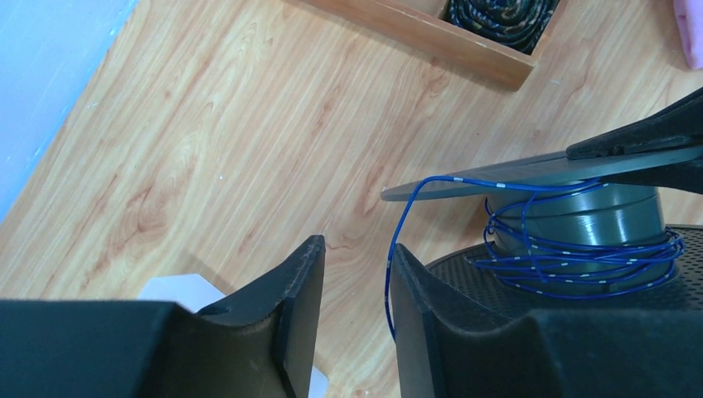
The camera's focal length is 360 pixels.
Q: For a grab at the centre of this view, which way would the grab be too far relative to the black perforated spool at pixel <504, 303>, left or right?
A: left
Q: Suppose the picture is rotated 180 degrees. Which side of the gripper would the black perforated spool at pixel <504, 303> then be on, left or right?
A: left
